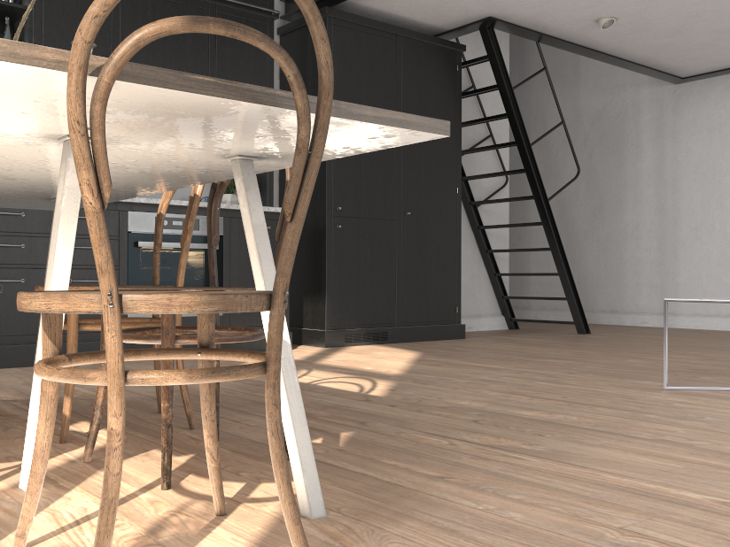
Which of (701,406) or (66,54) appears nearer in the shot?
(66,54)

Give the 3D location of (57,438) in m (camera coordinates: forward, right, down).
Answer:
(2.32, -0.91, 0.49)

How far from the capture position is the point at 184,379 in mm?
1132

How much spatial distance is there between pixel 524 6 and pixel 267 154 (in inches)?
178

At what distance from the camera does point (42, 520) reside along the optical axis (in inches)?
60.3

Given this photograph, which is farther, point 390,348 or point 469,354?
point 390,348

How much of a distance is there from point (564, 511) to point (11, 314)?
3432mm

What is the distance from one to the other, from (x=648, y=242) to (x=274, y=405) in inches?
298

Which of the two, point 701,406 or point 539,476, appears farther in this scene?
point 701,406

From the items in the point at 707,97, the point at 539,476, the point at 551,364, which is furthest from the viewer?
the point at 707,97

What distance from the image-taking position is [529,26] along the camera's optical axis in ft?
20.2

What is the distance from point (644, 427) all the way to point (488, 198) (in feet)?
16.3

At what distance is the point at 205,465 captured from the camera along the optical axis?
1990 mm

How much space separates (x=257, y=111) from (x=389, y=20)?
503 cm

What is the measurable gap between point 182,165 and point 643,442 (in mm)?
1507

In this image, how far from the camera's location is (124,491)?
1.74 m

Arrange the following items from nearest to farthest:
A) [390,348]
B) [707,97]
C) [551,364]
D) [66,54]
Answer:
[66,54] → [551,364] → [390,348] → [707,97]

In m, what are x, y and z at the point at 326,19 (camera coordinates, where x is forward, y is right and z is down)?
(5.49, -0.27, -1.78)

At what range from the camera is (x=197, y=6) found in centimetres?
507

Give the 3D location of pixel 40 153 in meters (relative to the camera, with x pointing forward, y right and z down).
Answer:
(1.74, -0.72, -0.27)

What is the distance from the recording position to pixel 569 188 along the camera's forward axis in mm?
8889

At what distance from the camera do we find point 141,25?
15.9 feet

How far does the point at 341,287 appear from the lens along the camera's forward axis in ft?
18.2
